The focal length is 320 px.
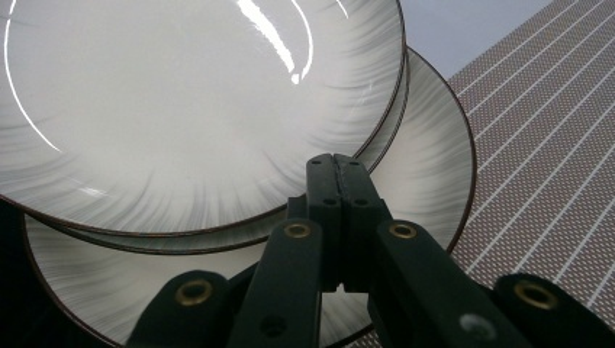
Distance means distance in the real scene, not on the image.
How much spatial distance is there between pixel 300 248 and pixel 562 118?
187mm

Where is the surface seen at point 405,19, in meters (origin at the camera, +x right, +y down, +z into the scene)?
(0.073, -0.114, 0.230)

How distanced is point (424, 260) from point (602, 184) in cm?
15.2

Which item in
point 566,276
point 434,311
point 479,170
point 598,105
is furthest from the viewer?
point 598,105

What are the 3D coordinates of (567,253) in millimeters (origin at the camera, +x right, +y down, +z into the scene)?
(112, 34, 134)

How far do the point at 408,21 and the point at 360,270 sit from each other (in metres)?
0.211

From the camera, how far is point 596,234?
0.139 meters

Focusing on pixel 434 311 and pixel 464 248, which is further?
pixel 464 248

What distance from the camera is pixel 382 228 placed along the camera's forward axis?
7.4cm

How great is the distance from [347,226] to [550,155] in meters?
0.144

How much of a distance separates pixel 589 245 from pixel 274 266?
5.88 inches

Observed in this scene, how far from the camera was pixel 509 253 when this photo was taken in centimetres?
13.4

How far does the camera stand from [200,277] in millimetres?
61

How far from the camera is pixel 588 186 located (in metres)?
0.152

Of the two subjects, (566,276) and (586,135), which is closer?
(566,276)

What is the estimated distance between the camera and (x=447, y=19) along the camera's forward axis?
230 mm

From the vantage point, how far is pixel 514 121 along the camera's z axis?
6.92 inches

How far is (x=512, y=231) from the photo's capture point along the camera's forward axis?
14.0 cm

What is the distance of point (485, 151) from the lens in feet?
0.540

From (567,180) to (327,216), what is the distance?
0.471ft

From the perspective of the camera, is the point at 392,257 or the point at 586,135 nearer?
the point at 392,257

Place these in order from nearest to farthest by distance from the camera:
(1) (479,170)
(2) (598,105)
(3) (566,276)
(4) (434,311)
(4) (434,311)
(3) (566,276)
(1) (479,170)
(2) (598,105)

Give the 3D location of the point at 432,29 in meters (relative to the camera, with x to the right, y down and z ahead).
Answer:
(0.091, -0.104, 0.223)
